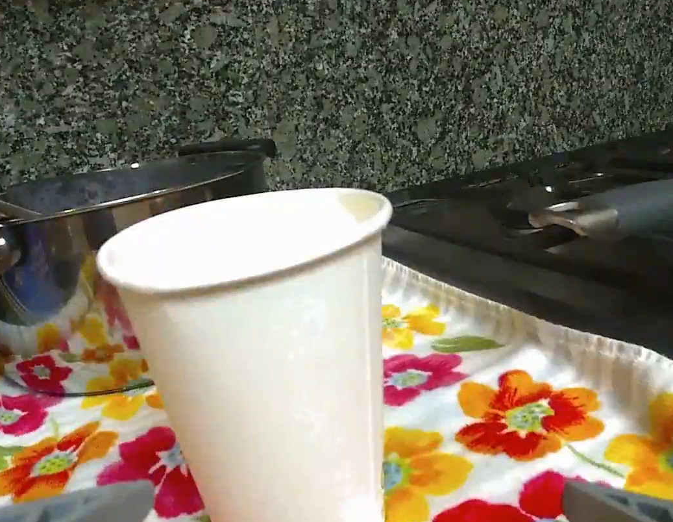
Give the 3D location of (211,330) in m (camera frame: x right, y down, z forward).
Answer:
(-0.030, 0.016, 0.150)

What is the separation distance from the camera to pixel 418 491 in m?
0.22

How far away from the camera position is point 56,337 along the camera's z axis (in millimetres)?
334

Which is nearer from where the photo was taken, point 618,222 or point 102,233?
point 618,222

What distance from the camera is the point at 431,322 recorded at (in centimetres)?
37.3

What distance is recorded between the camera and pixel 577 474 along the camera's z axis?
0.702ft

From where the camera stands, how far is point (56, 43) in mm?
531

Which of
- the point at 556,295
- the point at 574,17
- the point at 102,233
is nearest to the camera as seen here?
the point at 102,233

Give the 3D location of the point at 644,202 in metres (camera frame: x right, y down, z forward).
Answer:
(0.120, -0.024, 0.240)

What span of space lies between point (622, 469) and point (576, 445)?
0.069 feet

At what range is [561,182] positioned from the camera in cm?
60.8

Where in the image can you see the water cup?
(273,385)

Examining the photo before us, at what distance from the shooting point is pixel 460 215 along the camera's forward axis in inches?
20.74

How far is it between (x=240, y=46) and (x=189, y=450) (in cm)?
49.9

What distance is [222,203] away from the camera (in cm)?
22.1

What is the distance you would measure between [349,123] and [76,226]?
16.06 inches

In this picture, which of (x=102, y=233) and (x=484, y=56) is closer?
(x=102, y=233)

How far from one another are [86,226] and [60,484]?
12.4 cm
